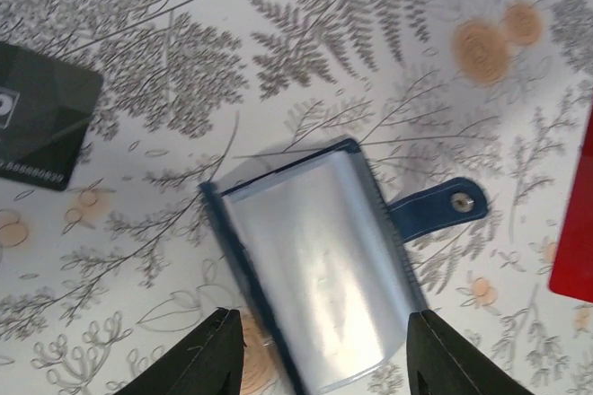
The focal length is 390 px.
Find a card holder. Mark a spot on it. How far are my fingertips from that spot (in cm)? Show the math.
Where the fingertips would meet: at (327, 330), depth ≈ 9.5 cm
Card holder: at (311, 232), depth ≈ 18.3 cm
Ahead = object depth − fingertip depth = 18.3 − 9.5 = 8.8 cm
Right of the fingertips ≈ -0.6 cm
Down from the fingertips ≈ -1.5 cm
Total distance = √(ahead² + right² + down²) = √(8.8² + (-0.6)² + (-1.5)²) = 8.9 cm
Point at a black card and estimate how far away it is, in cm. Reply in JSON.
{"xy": [14, 115], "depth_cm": 15.6}
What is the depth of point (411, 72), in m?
0.216
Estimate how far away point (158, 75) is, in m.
0.175
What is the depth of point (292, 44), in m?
0.196
